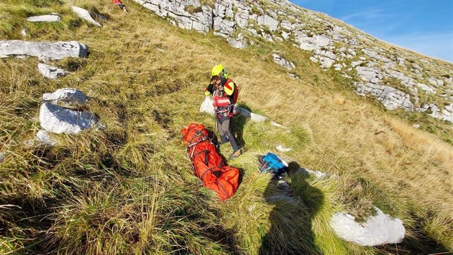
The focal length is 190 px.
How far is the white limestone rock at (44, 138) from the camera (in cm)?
341.4
